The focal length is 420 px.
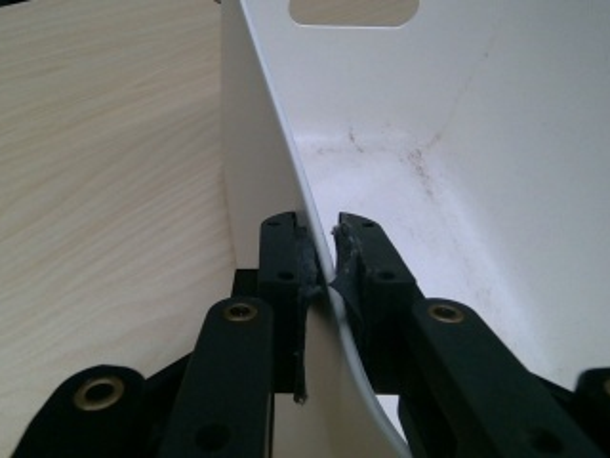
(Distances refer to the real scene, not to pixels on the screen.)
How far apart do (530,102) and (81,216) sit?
0.288 m

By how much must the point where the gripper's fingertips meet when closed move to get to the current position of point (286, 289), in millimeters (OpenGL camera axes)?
(-7, -4, 34)

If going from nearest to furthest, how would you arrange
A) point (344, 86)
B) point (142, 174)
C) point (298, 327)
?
1. point (298, 327)
2. point (142, 174)
3. point (344, 86)

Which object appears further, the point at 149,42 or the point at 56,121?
the point at 149,42

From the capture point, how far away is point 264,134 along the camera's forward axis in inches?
6.29

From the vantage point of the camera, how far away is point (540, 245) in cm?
25.5

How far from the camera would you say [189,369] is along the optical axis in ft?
0.194

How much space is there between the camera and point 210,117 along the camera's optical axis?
0.324 m

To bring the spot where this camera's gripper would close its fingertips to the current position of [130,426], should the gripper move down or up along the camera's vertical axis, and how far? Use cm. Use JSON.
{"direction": "down", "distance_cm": 1.9}

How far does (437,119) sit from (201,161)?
178mm

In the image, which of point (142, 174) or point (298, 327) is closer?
point (298, 327)

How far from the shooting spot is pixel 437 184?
0.999ft

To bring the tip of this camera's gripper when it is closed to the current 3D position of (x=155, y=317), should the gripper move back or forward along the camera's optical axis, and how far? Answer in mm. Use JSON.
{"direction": "forward", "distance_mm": 107}

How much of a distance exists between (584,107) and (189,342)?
25.1 centimetres

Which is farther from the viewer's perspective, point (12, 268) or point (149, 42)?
point (149, 42)

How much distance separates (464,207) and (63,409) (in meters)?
0.279

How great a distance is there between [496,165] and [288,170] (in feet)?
0.682

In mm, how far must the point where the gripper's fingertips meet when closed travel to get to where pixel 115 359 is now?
146

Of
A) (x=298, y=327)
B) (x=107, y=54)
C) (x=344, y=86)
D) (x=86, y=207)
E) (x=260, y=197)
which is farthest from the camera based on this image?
(x=107, y=54)

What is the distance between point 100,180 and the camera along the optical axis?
26.9 centimetres

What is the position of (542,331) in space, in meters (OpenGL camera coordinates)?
(0.137, -0.059, -0.246)

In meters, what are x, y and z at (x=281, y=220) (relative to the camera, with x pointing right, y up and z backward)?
(-0.006, 0.002, -0.107)

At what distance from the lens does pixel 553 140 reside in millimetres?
250

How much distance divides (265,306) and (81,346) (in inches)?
6.89

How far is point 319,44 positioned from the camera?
0.921 ft

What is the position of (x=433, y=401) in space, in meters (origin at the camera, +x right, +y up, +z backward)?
(0.021, -0.028, -0.068)

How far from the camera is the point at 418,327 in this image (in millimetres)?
70
